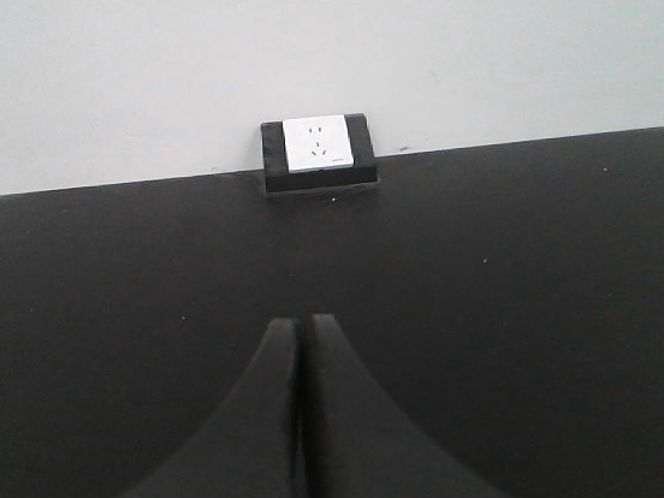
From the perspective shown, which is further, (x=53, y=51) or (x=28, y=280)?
(x=53, y=51)

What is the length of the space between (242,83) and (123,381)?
0.450m

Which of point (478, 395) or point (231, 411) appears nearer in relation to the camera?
point (231, 411)

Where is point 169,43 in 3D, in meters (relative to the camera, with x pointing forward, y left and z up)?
(0.737, 0.209, 0.263)

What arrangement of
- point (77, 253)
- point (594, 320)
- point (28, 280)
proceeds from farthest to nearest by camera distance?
point (77, 253) > point (28, 280) > point (594, 320)

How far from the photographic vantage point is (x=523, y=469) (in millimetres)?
385

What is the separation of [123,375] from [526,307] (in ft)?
1.122

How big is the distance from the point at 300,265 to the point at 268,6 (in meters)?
0.350

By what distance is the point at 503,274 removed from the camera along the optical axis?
22.51 inches

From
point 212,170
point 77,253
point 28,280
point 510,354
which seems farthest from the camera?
point 212,170

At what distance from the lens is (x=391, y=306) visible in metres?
0.538

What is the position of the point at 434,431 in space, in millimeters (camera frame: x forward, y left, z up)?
(414, -69, -122)

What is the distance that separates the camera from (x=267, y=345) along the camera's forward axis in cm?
10.2

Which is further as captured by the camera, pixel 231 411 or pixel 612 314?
pixel 612 314

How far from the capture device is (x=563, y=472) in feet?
1.255

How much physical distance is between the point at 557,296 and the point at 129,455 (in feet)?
1.225

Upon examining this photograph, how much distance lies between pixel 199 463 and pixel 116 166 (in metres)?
0.805

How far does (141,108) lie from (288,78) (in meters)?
0.201

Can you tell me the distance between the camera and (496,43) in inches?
31.33

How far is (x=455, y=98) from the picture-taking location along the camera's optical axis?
0.827 meters

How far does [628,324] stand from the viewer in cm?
50.2

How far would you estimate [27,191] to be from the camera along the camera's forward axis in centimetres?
81.1

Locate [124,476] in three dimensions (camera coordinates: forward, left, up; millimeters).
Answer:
(393, 135, -148)
